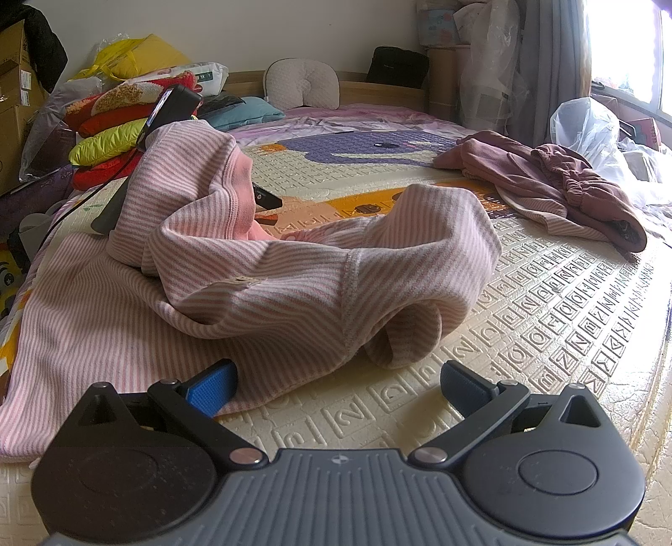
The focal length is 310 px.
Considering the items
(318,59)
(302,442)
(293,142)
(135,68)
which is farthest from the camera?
(318,59)

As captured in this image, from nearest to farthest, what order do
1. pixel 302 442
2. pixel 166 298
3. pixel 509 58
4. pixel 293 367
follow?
pixel 302 442 < pixel 293 367 < pixel 166 298 < pixel 509 58

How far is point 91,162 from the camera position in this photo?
0.464 metres

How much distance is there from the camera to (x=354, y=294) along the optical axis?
136 mm

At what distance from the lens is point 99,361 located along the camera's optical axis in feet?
0.446

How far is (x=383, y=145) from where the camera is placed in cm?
61.2

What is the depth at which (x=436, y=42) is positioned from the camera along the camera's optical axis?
4.658ft

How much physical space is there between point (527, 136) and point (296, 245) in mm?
1662

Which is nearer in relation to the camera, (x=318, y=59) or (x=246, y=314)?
(x=246, y=314)

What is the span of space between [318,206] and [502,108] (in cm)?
152.3

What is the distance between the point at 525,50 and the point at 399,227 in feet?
5.886

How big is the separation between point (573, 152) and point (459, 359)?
0.550 m

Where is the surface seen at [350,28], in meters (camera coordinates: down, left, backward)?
(-1.494, -0.061, -1.332)

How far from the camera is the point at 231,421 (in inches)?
5.06

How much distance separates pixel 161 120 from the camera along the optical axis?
246 millimetres

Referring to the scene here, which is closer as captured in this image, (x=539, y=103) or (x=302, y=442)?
(x=302, y=442)

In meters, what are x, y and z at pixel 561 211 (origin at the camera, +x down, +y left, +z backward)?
(-0.100, -0.282, -0.316)

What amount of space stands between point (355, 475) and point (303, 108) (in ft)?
4.833

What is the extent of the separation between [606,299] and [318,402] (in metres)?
0.258

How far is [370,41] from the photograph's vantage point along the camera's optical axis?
1.422 meters

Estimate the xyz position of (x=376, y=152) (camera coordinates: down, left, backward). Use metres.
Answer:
(-0.262, -0.072, -0.557)

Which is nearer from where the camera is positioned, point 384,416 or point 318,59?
point 384,416

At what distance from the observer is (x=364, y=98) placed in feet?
4.780
